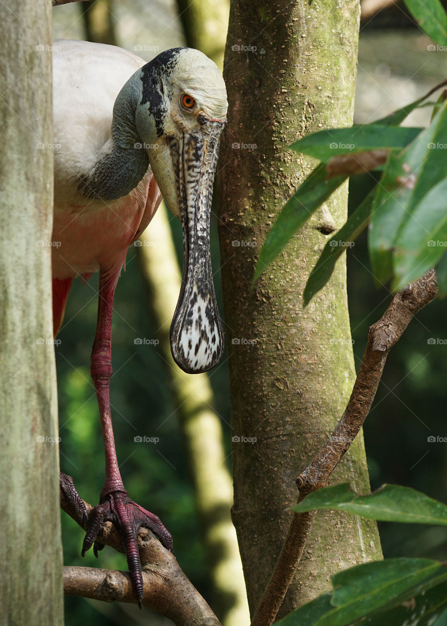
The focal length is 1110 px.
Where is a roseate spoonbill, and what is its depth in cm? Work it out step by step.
Position in the image: (118, 203)
Edges: (135, 58), (140, 606)
Apparent span = √((140 - 135)² + (606 - 58)²) = 548 px
True span ≈ 36.0 cm
Depth = focal length × true span / apparent span = 1110 × 36.0 / 548 = 72.9 cm
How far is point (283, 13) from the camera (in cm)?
68.6
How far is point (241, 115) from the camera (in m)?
0.70
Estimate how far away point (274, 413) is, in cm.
67.4
